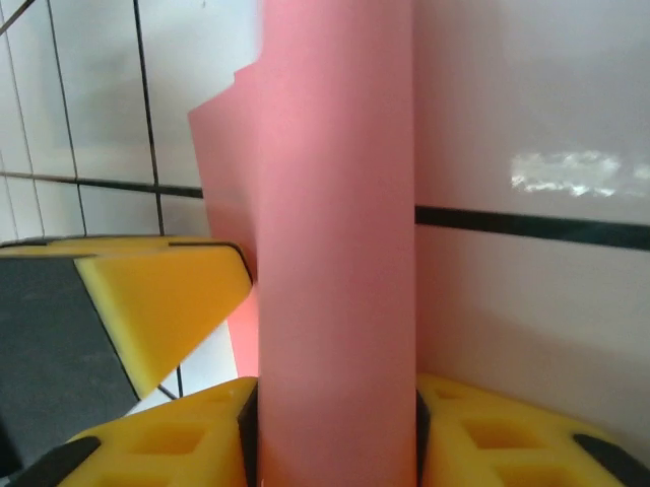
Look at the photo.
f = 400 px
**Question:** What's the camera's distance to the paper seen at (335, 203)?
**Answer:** 6.6 cm

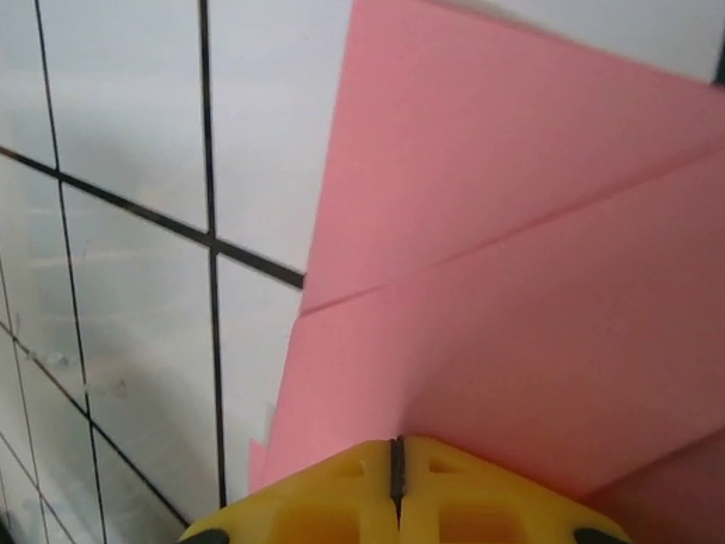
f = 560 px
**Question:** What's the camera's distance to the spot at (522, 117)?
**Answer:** 6.9 cm

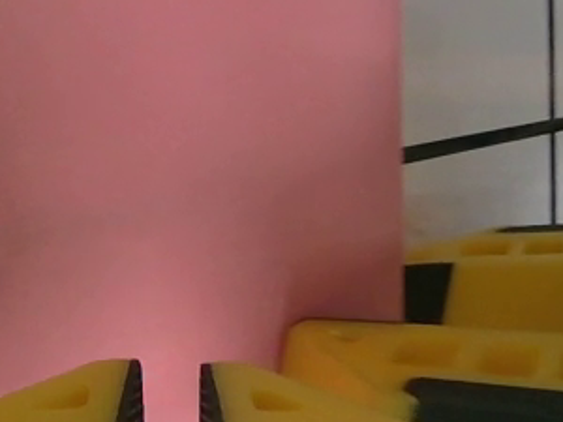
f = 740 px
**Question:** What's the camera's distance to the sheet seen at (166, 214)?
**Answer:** 12.7 cm

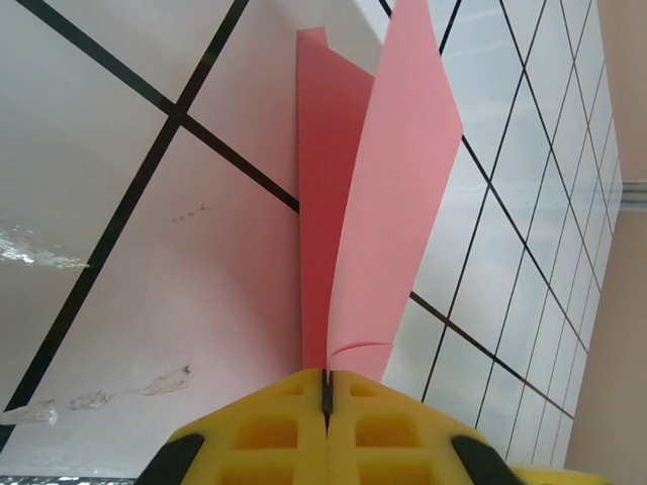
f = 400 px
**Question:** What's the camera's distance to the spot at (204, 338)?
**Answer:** 12.7 cm

